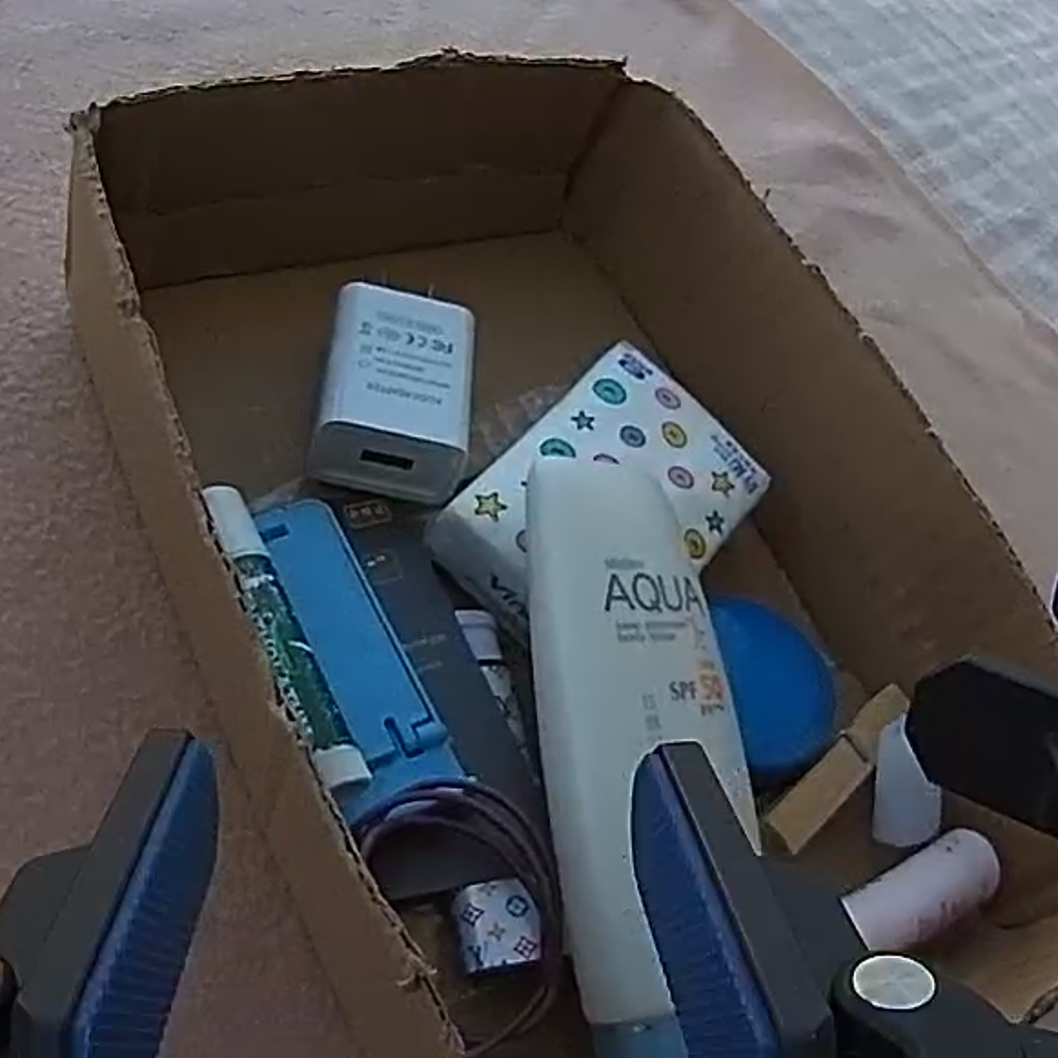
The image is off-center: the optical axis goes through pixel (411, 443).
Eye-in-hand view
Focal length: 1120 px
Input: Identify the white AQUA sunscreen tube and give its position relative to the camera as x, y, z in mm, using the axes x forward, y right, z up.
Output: (210, 36, -41)
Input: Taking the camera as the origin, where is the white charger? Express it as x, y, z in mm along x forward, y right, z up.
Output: (257, -6, 18)
